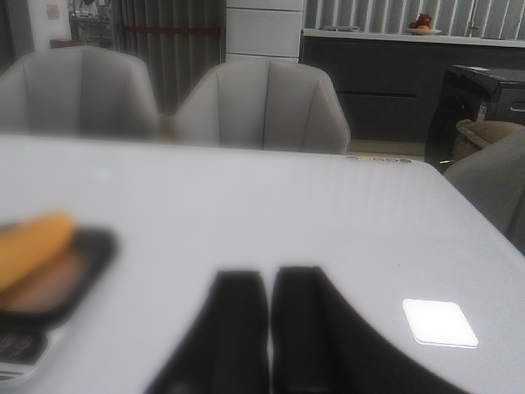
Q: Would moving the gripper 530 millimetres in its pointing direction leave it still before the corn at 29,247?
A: No
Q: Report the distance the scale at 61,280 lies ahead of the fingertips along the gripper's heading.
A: 216 millimetres
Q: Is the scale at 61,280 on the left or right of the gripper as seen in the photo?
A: Left
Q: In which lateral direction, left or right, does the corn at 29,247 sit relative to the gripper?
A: Left
